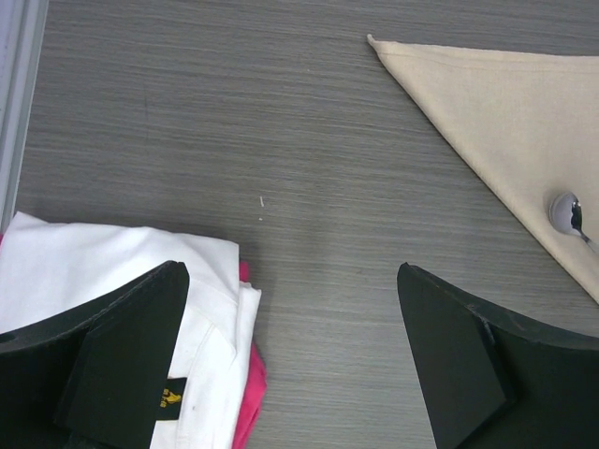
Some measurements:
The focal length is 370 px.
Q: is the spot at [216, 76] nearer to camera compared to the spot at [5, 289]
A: No.
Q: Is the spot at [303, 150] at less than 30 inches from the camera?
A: Yes.
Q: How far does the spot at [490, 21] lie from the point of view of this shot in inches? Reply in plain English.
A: The depth is 15.5 inches.
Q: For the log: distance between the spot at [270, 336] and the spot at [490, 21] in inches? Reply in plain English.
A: Roughly 16.0 inches in a straight line.
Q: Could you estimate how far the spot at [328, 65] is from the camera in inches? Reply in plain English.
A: 15.1 inches.
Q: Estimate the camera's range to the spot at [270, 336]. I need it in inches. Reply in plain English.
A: Its depth is about 14.2 inches.
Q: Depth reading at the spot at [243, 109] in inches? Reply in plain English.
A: I'd say 14.8 inches.
